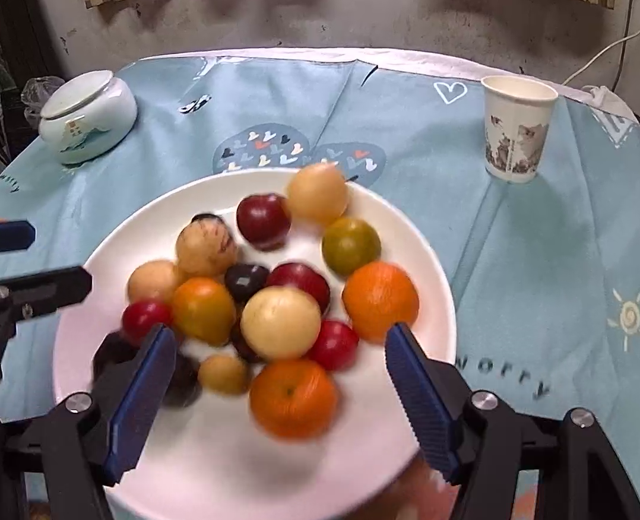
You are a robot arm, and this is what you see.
Using depth, how far is point x=498, y=332 from point x=55, y=381?
28.4 centimetres or so.

Find the depth of point x=55, y=381.
17.6 centimetres.

Seen from the camera, which is farther off, point x=265, y=40 or point x=443, y=190?
The more distant is point x=265, y=40.

